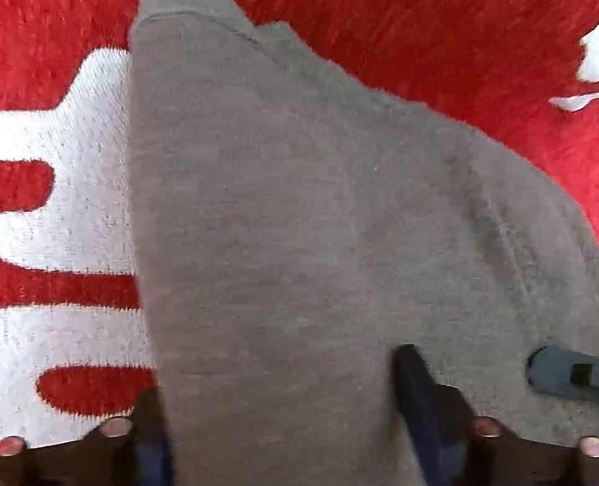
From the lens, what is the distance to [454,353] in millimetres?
126

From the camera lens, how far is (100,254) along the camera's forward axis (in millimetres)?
133

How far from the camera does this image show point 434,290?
13.6cm

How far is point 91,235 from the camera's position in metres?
0.134

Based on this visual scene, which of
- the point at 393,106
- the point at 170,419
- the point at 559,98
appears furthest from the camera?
the point at 559,98

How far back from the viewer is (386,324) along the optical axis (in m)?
0.123

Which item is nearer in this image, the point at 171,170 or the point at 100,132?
the point at 171,170

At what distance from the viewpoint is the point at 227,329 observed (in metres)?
0.098

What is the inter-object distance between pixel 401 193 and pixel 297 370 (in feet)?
0.276

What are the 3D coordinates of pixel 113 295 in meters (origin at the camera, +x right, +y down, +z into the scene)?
(-0.069, 0.019, 0.131)

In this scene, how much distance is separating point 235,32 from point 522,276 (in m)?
0.156

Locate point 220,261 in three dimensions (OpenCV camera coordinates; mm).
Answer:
(-22, 5, 104)

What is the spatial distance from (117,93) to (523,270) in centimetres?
19.7

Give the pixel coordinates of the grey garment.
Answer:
(330, 263)

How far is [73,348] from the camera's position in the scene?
12.0cm

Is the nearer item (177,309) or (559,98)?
(177,309)

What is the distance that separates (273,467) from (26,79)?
0.603 feet

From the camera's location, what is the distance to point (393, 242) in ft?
0.458
